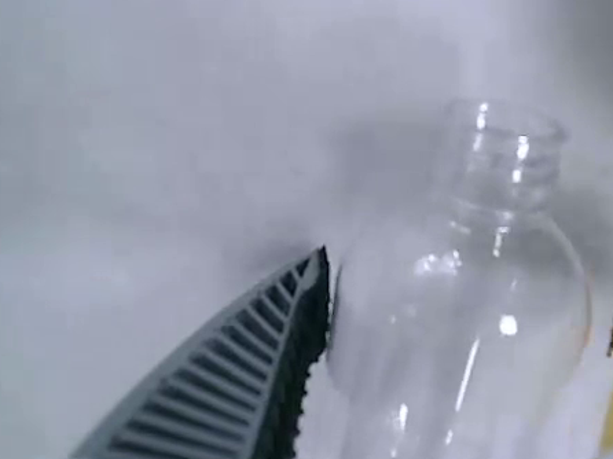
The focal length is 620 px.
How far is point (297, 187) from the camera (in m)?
0.12
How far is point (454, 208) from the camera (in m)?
0.12
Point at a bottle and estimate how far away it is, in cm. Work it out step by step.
Pixel: (462, 308)
Opposite edges: (336, 300), (588, 300)
Span in pixels = 588 - 336 = 252 px
Actual span: about 5.1 cm
Depth = focal length * actual span / span in pixels = 620 * 5.1 / 252 = 12.5 cm
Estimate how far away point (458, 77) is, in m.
0.11
